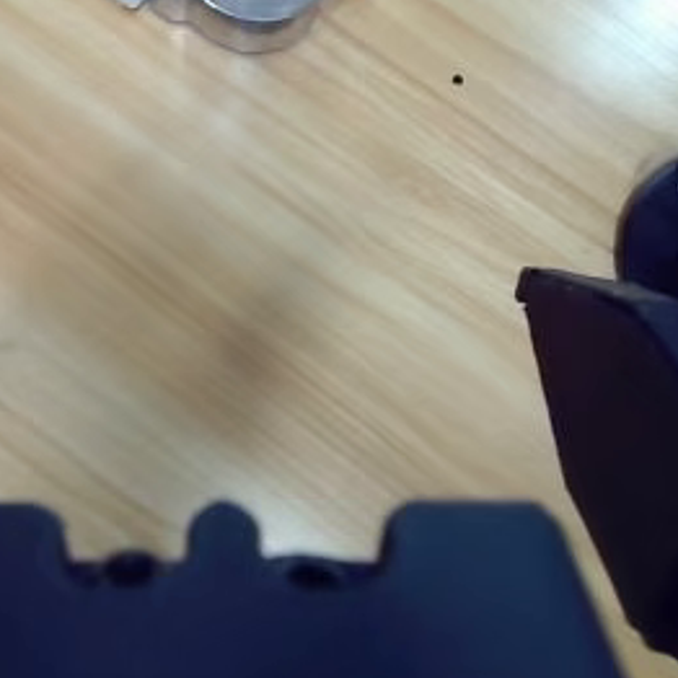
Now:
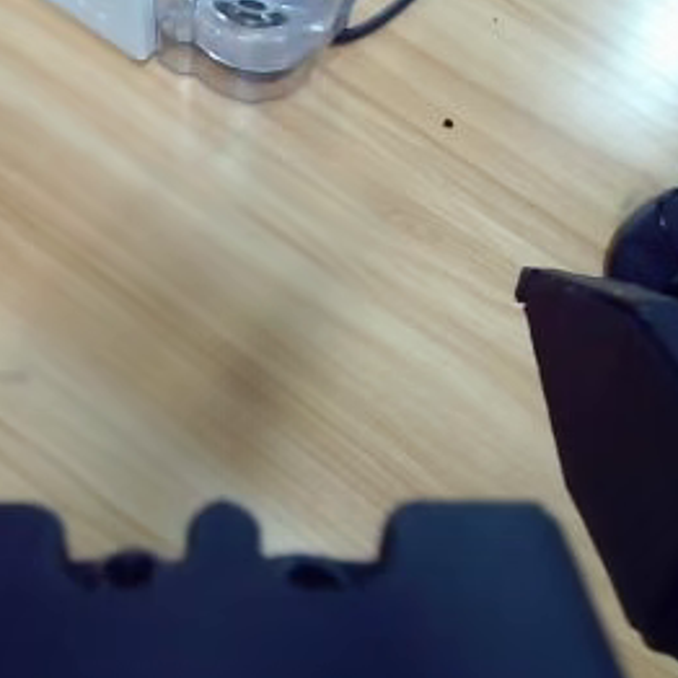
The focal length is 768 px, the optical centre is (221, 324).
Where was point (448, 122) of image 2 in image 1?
[457, 78]
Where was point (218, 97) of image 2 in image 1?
[214, 48]
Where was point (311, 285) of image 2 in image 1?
[311, 251]
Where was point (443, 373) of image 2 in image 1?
[447, 343]
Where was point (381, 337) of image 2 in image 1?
[383, 305]
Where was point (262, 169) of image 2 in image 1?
[260, 127]
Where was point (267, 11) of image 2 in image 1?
out of view
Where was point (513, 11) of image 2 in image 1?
out of view
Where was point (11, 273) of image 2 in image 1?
out of view
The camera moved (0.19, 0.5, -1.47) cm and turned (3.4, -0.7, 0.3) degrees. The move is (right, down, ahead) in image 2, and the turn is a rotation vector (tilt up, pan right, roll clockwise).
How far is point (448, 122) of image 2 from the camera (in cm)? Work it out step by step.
Same point in image 1: (457, 78)
Lens distortion: small
Corrected for the turn = (457, 78) rotated by (-3.4, 0.7, -0.3) degrees = (462, 125)
Shift in x = 462 - 448 = 14 px
Pixels from centre = 462 - 221 = 241 px
Depth = (focal length · move right - pixels from centre · move ahead) / shift = (768 · 0.19 - 241 · (-1.47)) / 14 = (145.92 - (-354.27)) / 14 = 500.19 / 14 = 35.7 cm
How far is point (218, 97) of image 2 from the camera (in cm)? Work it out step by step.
Same point in image 1: (214, 48)
Lens distortion: small
Corrected for the turn = (214, 48) rotated by (-3.4, 0.7, -0.3) degrees = (222, 98)
Shift in x = 222 - 218 = 4 px, too small to triangulate
Estimated depth ≈ 36.2 cm
